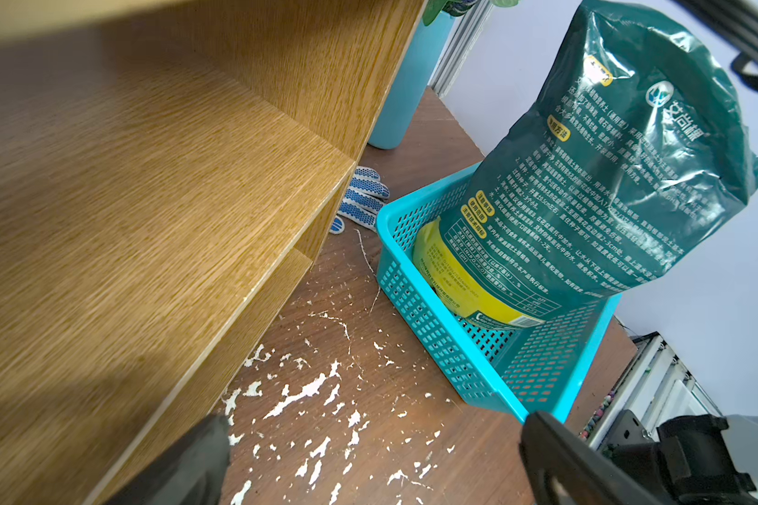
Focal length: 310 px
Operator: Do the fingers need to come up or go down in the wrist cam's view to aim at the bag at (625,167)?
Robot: up
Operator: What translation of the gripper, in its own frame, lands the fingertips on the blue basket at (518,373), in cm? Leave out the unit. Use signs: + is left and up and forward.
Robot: -18.4, -20.8, 21.6
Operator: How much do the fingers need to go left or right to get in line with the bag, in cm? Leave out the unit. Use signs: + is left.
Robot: -22.5
